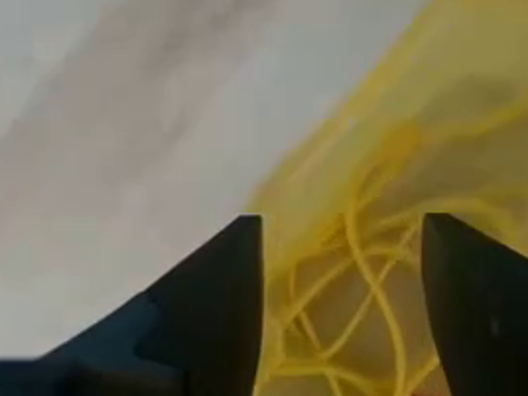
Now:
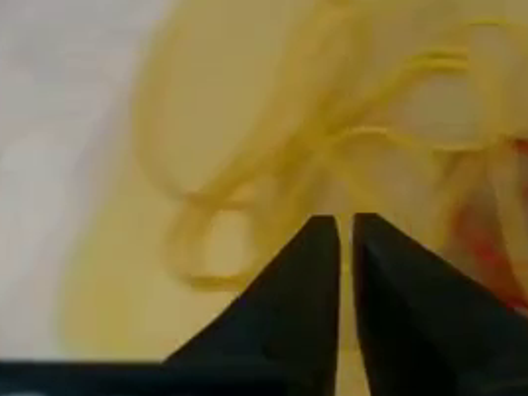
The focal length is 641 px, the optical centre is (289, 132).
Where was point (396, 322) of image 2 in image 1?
on the gripper
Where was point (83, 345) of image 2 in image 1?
out of view
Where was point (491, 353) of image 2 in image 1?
on the gripper
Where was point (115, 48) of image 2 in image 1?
out of view
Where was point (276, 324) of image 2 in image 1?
on the gripper
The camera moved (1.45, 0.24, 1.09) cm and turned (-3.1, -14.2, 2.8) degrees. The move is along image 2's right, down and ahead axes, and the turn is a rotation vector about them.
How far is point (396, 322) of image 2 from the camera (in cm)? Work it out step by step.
Match in image 1: it moves with the camera, so can't triangulate
Estimated depth: about 7.7 cm
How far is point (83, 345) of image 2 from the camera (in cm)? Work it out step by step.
Match in image 1: out of view, so can't triangulate
Estimated depth: about 19.9 cm
